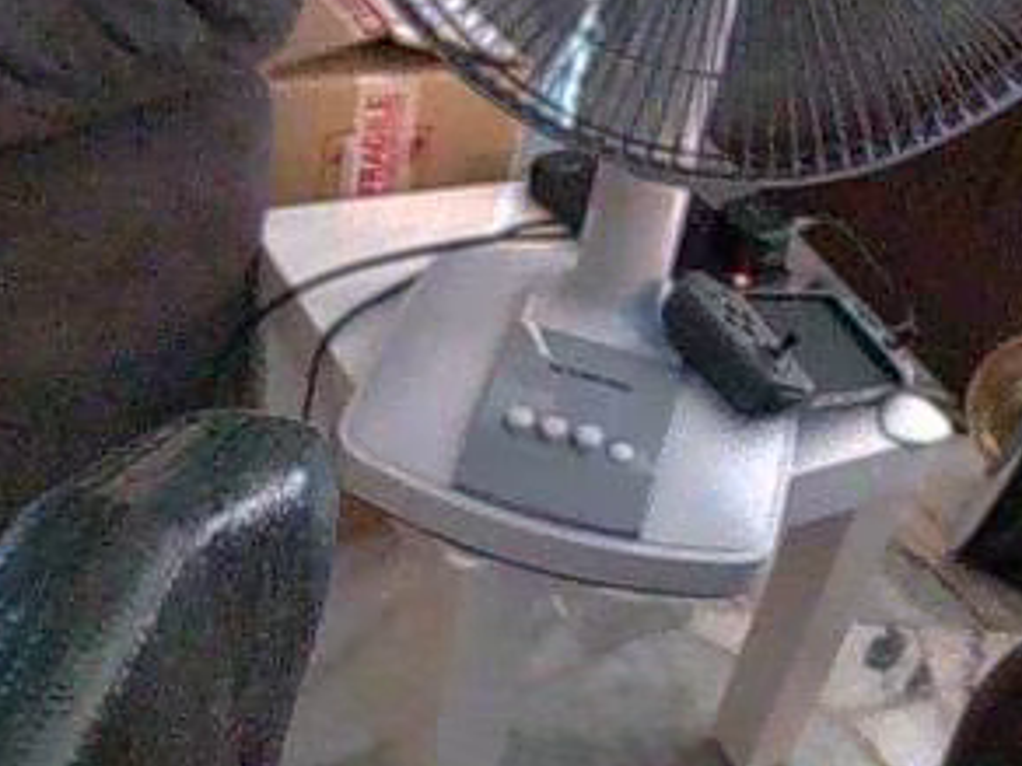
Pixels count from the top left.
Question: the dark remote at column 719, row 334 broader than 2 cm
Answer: yes

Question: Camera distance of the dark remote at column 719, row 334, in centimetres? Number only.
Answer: 79.4

